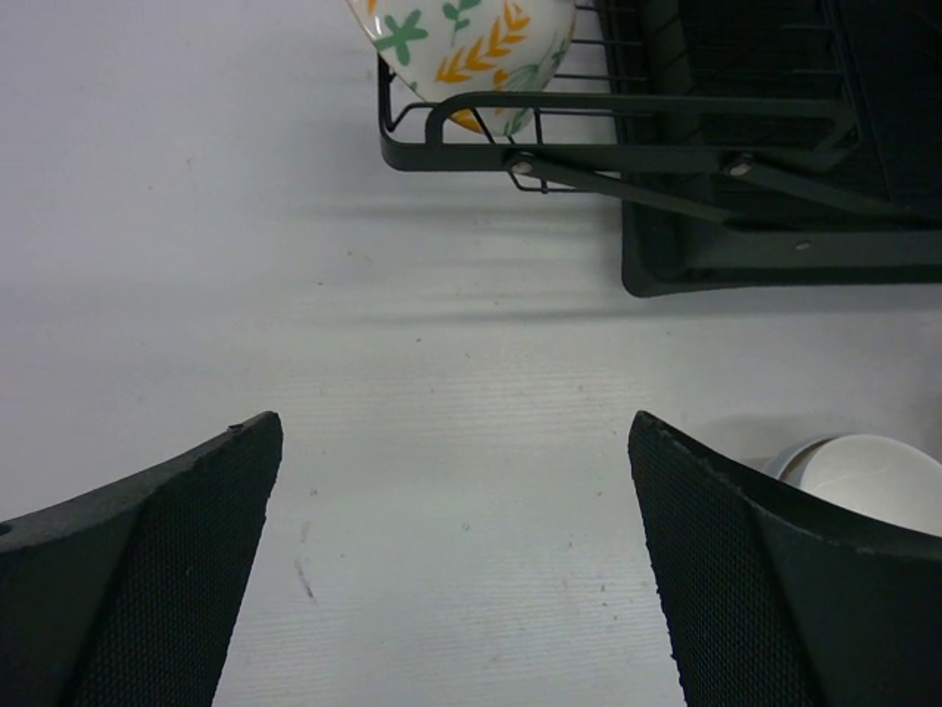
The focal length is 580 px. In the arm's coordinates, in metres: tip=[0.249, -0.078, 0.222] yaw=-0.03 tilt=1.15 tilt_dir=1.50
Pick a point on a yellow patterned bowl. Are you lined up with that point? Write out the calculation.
Yellow patterned bowl: pixel (449, 47)
Going straight down, the gripper lands at: (424, 501)
Offset right in the image ≈ -0.002 m
Offset up in the image ≈ 0.152 m
Image right, in the arm's axes = (cos(yaw), sin(yaw)) = (cos(-0.03), sin(-0.03)) = (1.000, -0.030)
Image up, in the arm's axes = (-sin(yaw), cos(yaw)) = (0.030, 1.000)
Move = offset right × image right + offset up × image up = -0.002 × (1.000, -0.030) + 0.152 × (0.030, 1.000) = (0.003, 0.152) m
New position = tip + move = (0.249, -0.078) + (0.003, 0.152) = (0.252, 0.074) m
Length of the move = √(0.003² + 0.152²) = 0.152 m
Lined up (within 0.02 m)? 0.152 ≥ 0.02, so no
